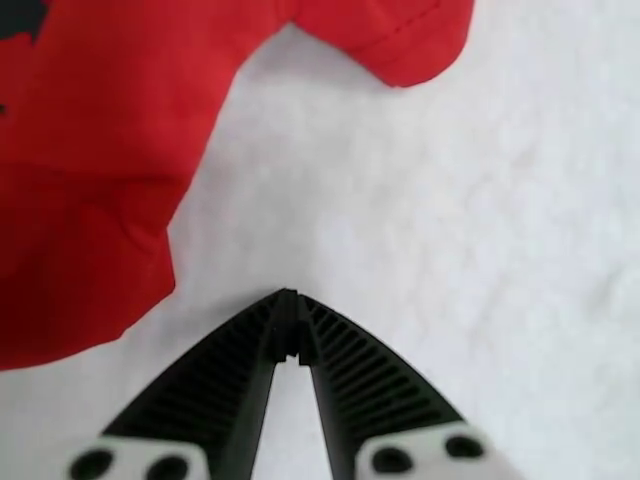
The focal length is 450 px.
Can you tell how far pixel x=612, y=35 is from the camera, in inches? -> 4.4 inches.
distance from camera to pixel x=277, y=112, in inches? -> 4.6 inches.
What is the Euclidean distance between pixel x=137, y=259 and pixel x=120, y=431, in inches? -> 1.5 inches.
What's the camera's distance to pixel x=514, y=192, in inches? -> 4.7 inches.
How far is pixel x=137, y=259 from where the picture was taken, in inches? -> 4.0 inches.
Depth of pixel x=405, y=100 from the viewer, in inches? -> 4.5 inches.
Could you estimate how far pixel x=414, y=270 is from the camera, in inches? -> 4.8 inches.
